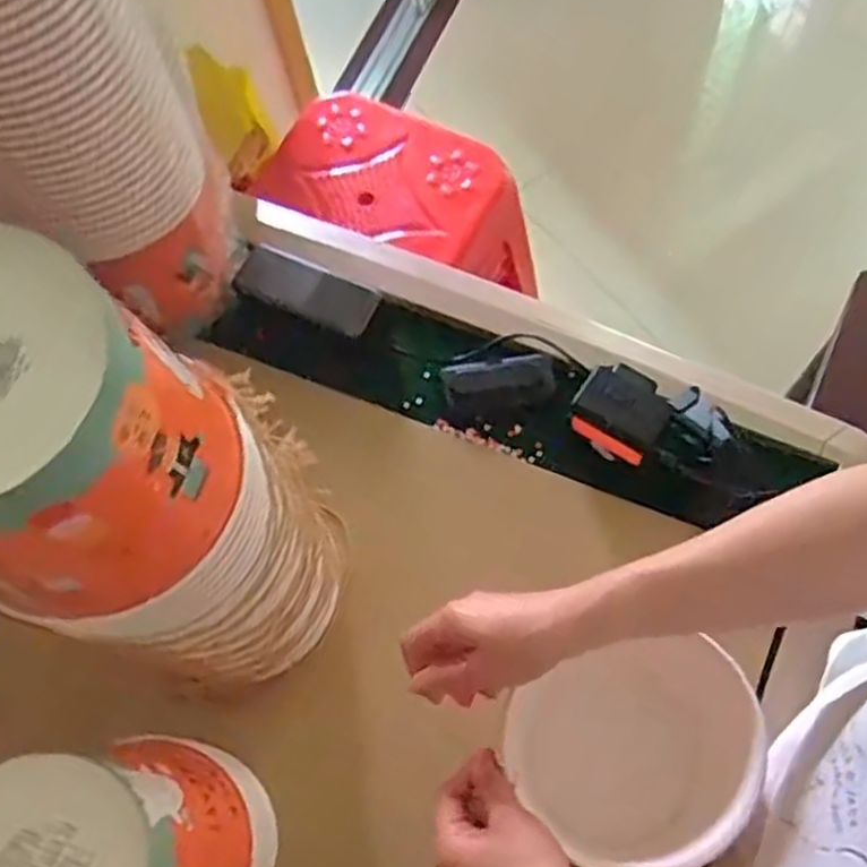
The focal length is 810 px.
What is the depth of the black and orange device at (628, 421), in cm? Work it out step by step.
Opposite edges: (578, 391), (662, 437)
Actual size ≈ 8.2 cm
Size in the image = √((662 − 578)² + (437 − 391)²) = 96 px
Distance from the camera = focal length × actual size / size in the image = 810 × 8.2 / 96 = 69.2 cm
